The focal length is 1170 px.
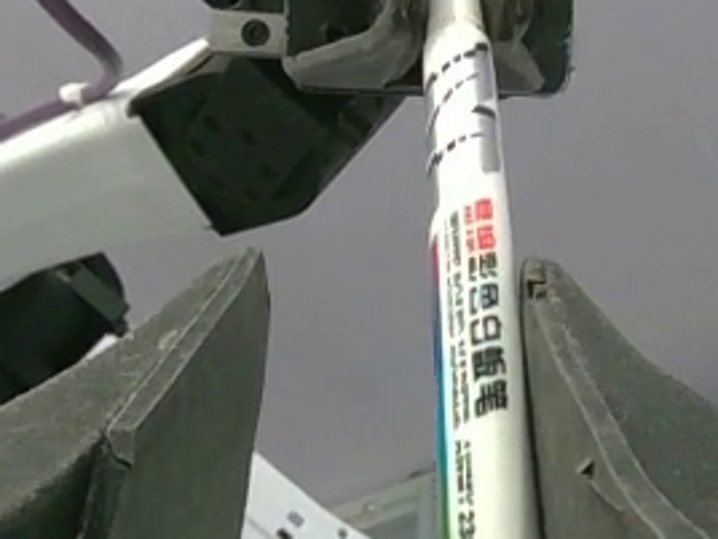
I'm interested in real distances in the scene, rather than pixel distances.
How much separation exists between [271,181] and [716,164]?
0.486 metres

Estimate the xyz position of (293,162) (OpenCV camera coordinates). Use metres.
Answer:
(-0.020, -0.034, 0.368)

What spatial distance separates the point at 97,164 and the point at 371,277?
1.394 ft

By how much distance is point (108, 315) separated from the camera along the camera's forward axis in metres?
0.577

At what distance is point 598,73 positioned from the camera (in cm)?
75.3

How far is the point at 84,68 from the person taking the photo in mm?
782

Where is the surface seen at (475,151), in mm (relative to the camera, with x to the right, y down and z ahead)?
(15, -15, 148)

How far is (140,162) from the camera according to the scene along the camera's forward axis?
42.1 centimetres

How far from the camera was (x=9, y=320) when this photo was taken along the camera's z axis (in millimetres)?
542

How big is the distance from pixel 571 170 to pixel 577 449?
713mm

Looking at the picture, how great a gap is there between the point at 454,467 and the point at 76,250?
370 millimetres

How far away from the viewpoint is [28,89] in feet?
2.594

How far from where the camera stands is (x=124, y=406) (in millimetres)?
96

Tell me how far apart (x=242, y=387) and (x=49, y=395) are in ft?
0.111

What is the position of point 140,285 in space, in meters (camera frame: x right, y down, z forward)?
(-0.156, 0.009, 0.856)

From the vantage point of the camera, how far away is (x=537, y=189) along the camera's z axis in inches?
31.44

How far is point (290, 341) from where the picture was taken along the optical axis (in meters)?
0.875

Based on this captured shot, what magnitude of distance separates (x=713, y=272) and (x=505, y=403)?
73.7cm
